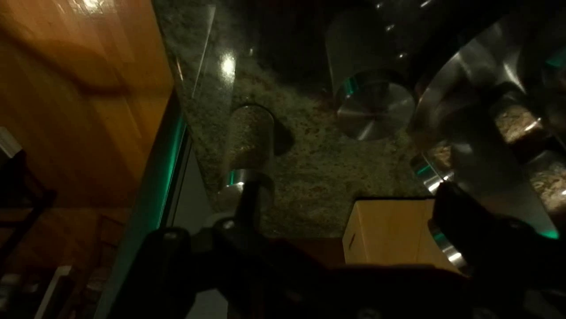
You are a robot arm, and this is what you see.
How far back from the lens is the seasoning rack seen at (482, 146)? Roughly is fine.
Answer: 224 mm
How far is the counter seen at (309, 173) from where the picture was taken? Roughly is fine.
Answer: 374 mm
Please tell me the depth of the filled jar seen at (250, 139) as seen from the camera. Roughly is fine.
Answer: 270 mm
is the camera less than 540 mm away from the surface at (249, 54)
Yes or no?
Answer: yes
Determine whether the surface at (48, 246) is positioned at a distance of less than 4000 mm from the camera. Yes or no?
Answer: yes
